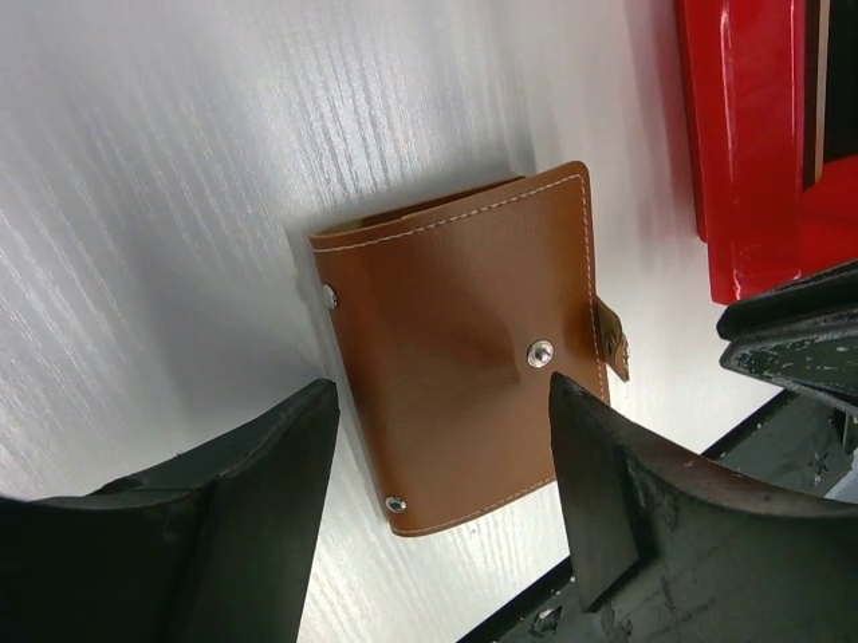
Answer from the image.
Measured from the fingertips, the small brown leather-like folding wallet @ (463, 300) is 3 cm away.
